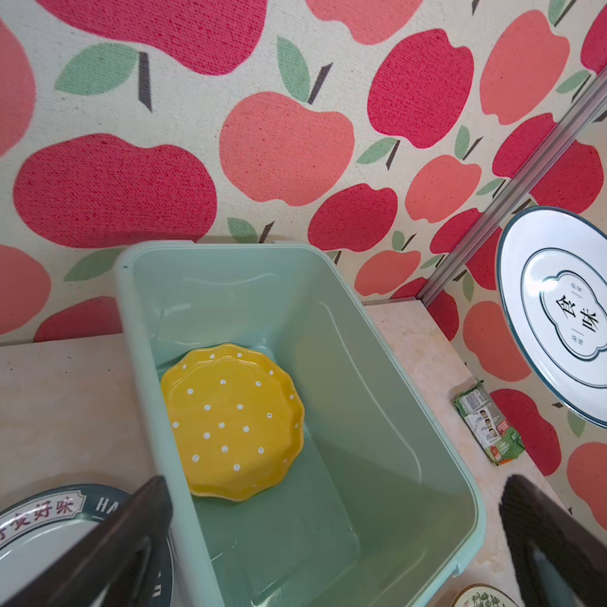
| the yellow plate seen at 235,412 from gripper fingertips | 40 centimeters. |
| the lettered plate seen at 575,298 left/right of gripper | Right. |
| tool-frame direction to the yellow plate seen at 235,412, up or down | Down. |
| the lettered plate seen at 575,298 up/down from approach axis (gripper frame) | 4 centimeters down. |
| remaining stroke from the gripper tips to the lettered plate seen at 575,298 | 20 centimeters. |
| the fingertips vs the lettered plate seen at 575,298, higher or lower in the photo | Lower. |
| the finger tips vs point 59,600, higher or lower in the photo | Higher. |
